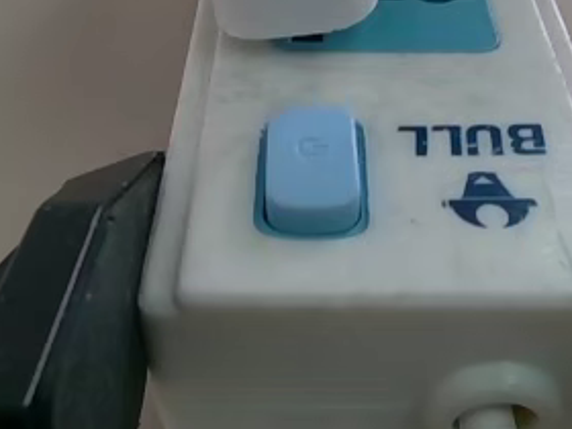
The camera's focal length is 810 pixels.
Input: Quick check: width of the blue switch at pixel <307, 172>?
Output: 1.2 cm.
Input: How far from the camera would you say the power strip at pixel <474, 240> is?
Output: 9.0 cm.
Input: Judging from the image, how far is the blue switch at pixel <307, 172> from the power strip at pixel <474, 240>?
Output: 2.0 cm.
